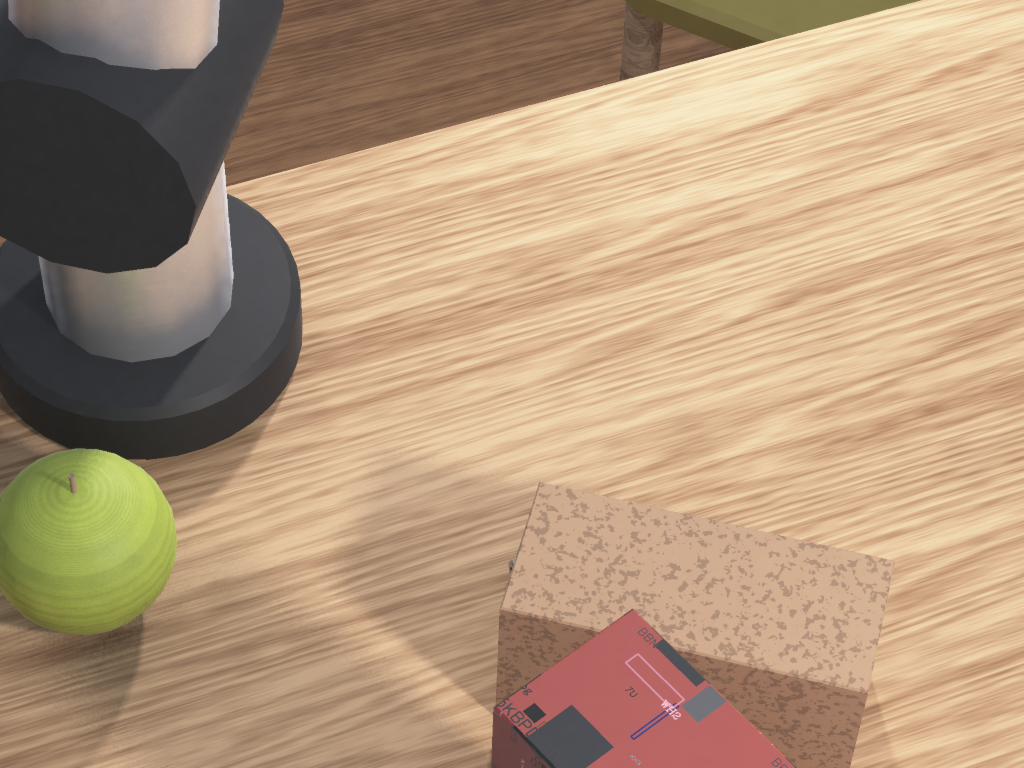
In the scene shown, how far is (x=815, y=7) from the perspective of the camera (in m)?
1.877

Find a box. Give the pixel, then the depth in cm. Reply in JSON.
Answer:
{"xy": [709, 605], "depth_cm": 103.2}

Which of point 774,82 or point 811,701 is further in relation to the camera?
point 774,82

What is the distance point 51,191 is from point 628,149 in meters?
0.332

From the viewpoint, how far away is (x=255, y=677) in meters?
1.098

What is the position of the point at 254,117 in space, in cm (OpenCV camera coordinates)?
(-23.0, -23.8, 243.2)

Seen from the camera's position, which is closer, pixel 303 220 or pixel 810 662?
pixel 810 662

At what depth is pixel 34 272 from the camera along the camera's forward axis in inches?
46.52

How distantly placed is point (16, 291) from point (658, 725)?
41.0 centimetres

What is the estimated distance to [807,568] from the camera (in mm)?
1043

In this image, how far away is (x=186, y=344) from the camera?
1.155m

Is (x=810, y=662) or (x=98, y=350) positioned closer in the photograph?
(x=810, y=662)

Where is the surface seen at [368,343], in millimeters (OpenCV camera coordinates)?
(-64, -18, 1207)

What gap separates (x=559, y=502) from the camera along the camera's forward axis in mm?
1059

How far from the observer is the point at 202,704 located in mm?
1090

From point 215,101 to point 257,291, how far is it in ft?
0.491

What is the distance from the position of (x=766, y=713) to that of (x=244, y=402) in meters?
0.270

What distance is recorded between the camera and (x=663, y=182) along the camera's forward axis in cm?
127.1
